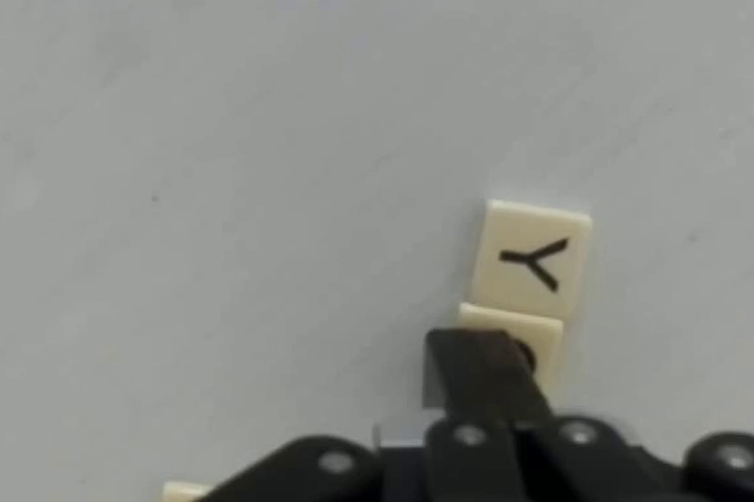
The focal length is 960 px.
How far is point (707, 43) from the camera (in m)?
0.16
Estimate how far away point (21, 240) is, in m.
0.17
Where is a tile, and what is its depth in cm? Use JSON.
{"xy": [532, 247], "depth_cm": 16.8}
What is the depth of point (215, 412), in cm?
18.0
